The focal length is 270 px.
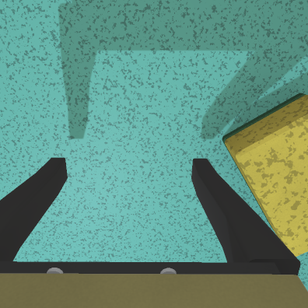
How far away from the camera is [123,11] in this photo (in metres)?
0.158

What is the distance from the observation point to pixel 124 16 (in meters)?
0.159

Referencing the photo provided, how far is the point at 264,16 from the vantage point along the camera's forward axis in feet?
0.532

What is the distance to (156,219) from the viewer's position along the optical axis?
0.216 m

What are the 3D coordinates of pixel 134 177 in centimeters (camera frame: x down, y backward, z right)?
(1.7, -20.1, -1.4)

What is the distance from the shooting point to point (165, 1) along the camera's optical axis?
0.157 meters

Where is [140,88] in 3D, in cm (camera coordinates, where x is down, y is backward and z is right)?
(-4.3, -17.6, -0.9)

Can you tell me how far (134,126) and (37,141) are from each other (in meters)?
0.070

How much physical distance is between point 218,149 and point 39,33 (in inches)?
5.47

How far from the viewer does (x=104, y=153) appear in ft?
0.633

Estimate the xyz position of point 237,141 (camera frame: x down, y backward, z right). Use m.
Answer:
(-0.008, -0.172, 0.053)

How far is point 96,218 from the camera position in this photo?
214mm

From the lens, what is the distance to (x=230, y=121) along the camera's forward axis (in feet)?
0.612

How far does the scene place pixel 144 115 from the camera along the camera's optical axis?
183mm
